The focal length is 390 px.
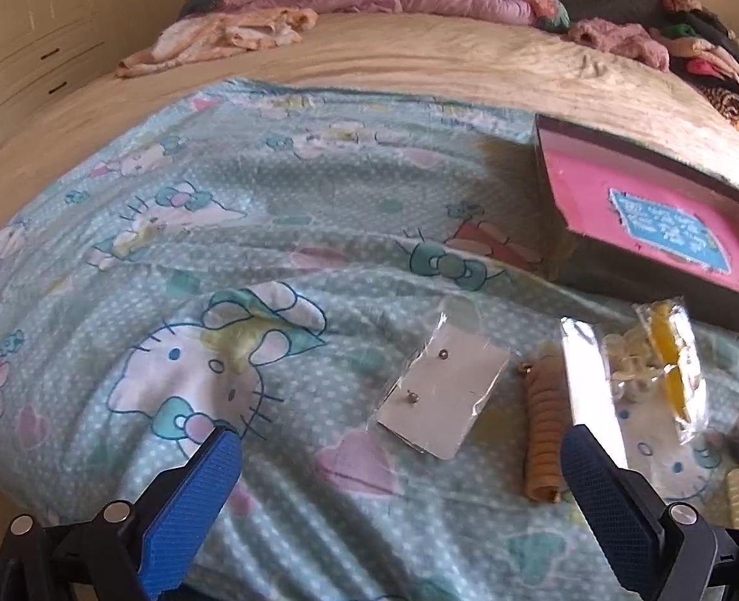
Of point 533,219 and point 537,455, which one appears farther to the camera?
point 533,219

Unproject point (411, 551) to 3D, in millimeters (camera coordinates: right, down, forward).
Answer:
(15, 100, 134)

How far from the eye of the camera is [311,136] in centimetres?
35.3

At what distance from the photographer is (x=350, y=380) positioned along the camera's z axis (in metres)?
0.186

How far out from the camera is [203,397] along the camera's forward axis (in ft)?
0.594

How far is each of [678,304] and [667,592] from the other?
209 millimetres

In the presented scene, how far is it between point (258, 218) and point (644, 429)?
0.294m

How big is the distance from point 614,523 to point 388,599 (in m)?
0.102

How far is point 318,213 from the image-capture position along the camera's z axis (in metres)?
0.281

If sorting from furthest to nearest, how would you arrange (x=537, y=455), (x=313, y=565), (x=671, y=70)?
(x=671, y=70) → (x=537, y=455) → (x=313, y=565)

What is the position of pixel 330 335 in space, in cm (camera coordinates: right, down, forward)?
(-2.0, 1.7, 19.9)

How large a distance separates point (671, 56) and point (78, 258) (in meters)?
2.057

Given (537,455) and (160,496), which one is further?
(537,455)

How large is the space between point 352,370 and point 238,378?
5.8cm

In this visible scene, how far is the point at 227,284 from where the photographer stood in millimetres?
220

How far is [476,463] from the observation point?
0.158m

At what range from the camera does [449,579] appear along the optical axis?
0.412 feet

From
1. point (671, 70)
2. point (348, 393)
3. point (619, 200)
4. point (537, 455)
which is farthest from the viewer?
point (671, 70)

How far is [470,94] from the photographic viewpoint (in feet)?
1.538

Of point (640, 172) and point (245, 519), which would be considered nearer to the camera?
point (245, 519)

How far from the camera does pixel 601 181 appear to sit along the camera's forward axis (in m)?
0.322

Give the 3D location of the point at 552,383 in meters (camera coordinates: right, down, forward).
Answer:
(0.087, 0.039, 0.170)

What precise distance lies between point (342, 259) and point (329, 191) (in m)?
0.100
